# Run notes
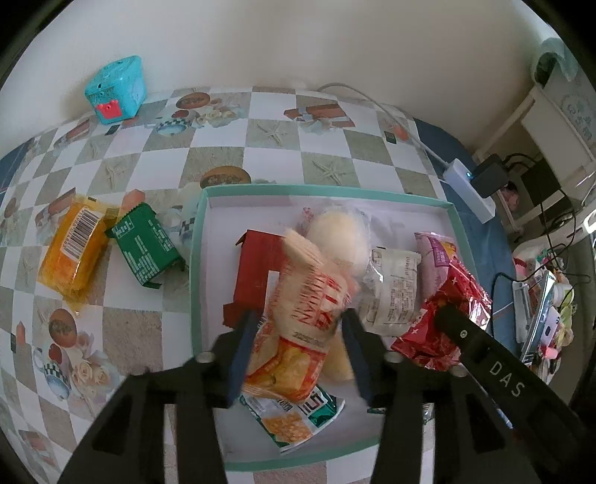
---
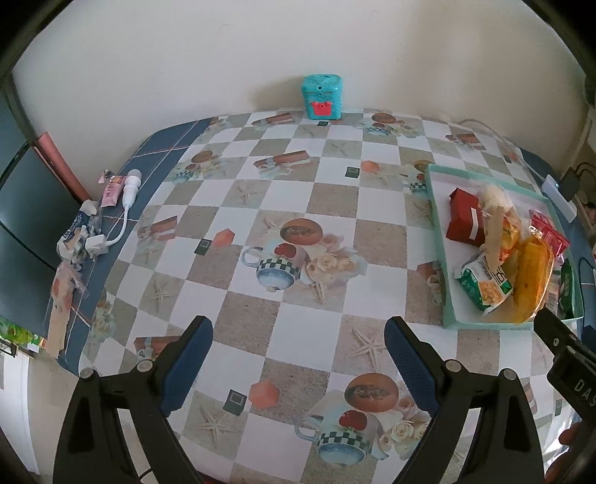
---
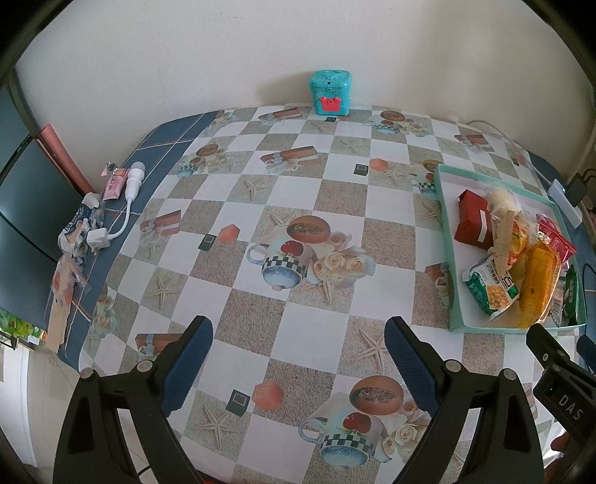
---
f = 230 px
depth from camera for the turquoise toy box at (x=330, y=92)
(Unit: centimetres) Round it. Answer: Maybe 35 cm.
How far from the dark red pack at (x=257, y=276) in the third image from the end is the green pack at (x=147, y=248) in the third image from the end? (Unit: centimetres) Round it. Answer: Estimated: 9 cm.
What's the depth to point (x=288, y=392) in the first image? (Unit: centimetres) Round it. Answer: Depth: 11 cm.
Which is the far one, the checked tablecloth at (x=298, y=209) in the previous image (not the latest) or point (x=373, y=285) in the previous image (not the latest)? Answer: The more distant is the checked tablecloth at (x=298, y=209) in the previous image (not the latest).
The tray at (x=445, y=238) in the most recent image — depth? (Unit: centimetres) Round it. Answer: 23 cm.
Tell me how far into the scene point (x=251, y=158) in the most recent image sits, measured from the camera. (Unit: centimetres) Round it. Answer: Roughly 37 cm.
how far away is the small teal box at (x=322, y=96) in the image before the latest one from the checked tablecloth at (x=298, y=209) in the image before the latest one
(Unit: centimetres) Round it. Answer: My estimate is 26 cm.
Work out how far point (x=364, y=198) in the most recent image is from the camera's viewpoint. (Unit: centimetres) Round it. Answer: Maybe 29 cm.
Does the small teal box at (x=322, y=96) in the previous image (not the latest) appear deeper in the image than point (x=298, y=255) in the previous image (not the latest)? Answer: yes
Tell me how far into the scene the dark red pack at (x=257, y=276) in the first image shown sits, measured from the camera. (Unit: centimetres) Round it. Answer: Roughly 16 cm from the viewpoint.
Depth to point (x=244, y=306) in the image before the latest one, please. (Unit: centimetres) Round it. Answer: Somewhere near 24 cm.
